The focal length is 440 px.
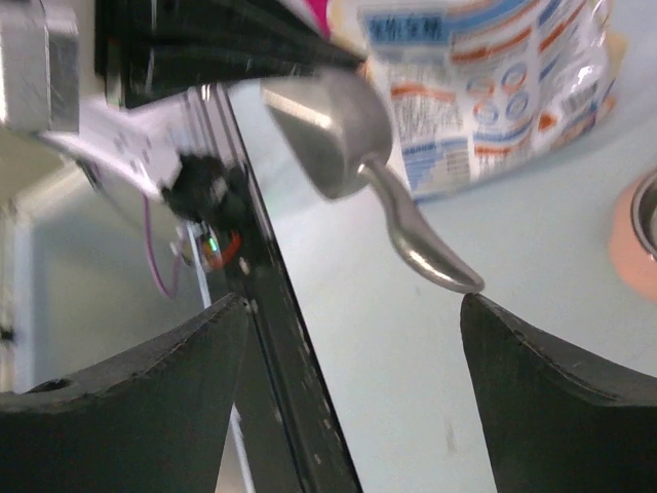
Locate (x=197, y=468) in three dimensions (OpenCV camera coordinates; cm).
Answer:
(-3.0, 5.2, 10.4)

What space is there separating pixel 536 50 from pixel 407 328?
31.7 cm

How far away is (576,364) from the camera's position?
0.269ft

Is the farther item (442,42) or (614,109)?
(614,109)

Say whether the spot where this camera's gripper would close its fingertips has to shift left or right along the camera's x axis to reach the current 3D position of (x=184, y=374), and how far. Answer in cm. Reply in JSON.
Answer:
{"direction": "left", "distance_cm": 3.9}

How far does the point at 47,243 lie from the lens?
34.01 inches

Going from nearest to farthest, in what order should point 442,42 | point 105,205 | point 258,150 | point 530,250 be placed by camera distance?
point 442,42 < point 530,250 < point 258,150 < point 105,205

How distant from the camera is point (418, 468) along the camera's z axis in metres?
0.460

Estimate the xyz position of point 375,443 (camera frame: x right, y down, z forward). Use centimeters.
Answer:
(5.2, 21.9, 48.7)

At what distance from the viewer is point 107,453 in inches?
2.69

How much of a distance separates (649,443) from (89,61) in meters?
0.226

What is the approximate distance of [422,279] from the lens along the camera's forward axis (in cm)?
53.3

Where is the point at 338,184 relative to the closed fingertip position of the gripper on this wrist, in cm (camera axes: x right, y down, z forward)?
(-0.2, -5.4, 10.8)

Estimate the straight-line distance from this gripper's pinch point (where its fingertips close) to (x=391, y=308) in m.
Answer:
0.397

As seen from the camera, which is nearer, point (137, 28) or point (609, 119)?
point (137, 28)

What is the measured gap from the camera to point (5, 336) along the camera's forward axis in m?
0.806

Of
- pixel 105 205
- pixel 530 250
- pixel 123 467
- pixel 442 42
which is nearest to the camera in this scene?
pixel 123 467

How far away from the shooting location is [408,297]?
53.3 cm

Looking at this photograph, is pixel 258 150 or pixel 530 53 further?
pixel 258 150

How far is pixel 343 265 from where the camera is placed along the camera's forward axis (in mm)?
586

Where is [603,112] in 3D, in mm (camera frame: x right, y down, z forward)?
(318, -155, 489)

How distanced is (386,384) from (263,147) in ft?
1.387

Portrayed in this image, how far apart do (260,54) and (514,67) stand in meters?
0.240

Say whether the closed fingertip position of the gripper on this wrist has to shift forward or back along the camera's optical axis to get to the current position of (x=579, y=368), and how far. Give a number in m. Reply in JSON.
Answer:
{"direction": "back", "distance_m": 0.070}

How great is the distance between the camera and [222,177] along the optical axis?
0.594 m

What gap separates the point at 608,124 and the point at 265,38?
46.7 centimetres

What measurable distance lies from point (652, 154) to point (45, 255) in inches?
38.55
